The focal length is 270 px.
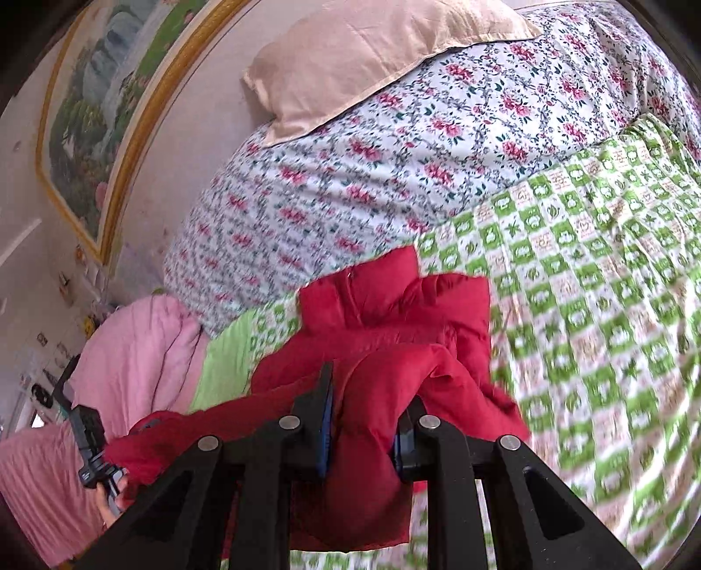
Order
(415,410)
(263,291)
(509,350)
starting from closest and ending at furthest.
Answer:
(415,410) < (509,350) < (263,291)

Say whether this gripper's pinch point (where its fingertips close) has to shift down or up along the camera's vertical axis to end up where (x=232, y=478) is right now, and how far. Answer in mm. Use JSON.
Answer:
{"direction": "down", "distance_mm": 18}

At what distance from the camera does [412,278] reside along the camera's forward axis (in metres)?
0.44

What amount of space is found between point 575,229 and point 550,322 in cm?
17.3

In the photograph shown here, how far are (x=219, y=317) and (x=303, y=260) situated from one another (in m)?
0.40

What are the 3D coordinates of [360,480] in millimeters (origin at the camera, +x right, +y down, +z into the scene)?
(1, 53, 67)

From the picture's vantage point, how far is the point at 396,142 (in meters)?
0.40

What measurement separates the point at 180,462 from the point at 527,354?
334 millimetres

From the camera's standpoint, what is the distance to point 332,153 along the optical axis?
431mm

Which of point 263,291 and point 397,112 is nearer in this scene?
point 397,112

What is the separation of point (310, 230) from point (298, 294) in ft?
0.56

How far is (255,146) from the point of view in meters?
0.47

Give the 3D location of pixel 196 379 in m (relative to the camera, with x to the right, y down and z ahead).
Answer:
(-0.577, 0.287, 0.823)

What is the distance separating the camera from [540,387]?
0.769 feet

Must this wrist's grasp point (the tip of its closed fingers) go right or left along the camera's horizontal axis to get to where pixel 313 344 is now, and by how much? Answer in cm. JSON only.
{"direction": "left", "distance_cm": 6.8}

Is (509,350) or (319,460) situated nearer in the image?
(319,460)

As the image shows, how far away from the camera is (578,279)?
0.860 ft

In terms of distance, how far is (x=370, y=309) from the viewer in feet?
1.49

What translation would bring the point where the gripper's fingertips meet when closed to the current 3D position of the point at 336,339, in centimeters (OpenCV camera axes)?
(-2.8, 2.0, 25.5)

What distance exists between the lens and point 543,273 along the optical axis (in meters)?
0.31

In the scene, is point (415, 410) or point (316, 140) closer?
point (415, 410)

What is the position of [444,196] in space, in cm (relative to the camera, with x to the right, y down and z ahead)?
(15.9, -18.7, 44.2)

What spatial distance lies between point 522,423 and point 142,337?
0.98m

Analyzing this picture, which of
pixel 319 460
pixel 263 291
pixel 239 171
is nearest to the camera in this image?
pixel 319 460

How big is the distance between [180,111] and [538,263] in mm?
994

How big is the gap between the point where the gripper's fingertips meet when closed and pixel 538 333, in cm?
26.2

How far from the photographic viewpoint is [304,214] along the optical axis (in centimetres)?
51.4
